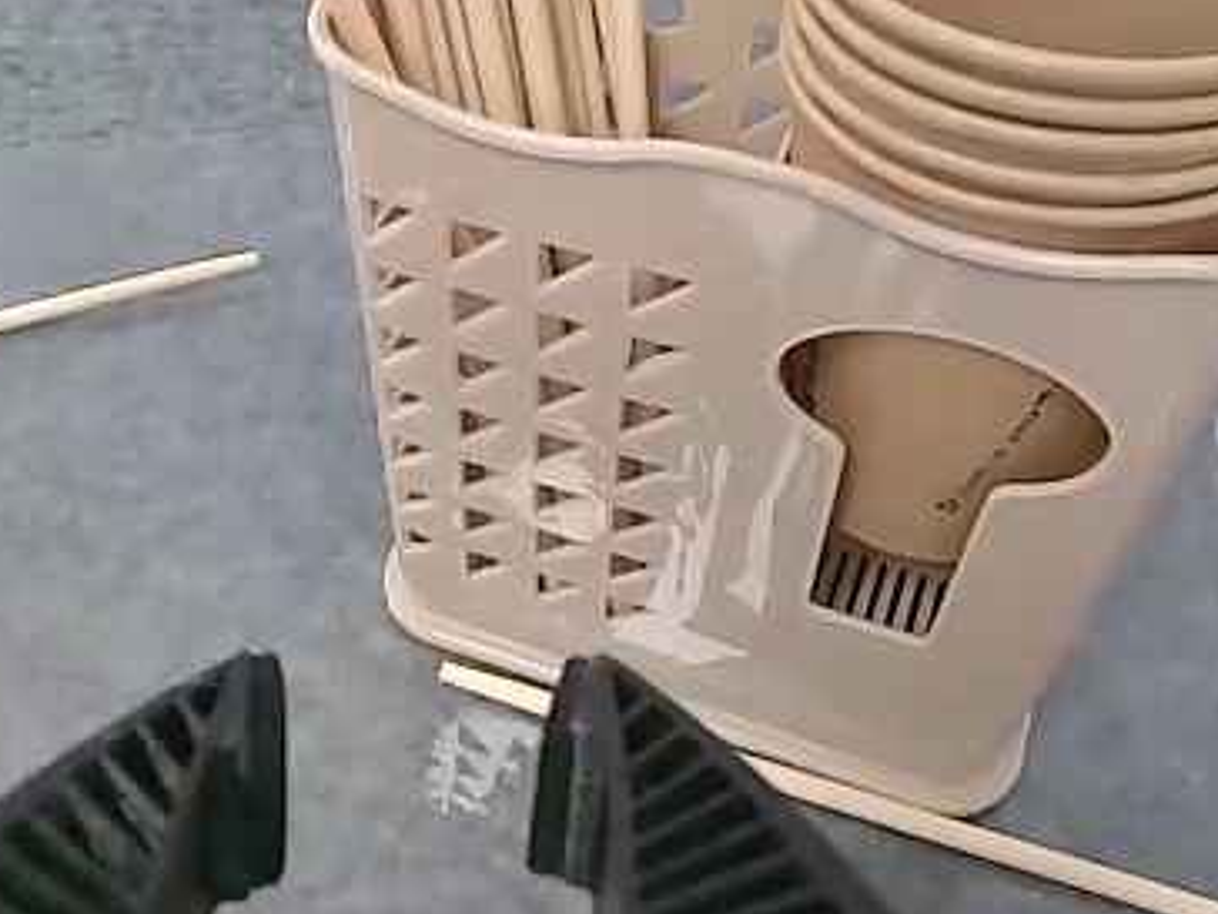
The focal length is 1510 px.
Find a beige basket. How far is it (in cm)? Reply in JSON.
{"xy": [614, 477], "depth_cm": 27.4}
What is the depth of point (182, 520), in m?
0.37
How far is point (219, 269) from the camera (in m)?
0.42
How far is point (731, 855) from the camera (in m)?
0.11
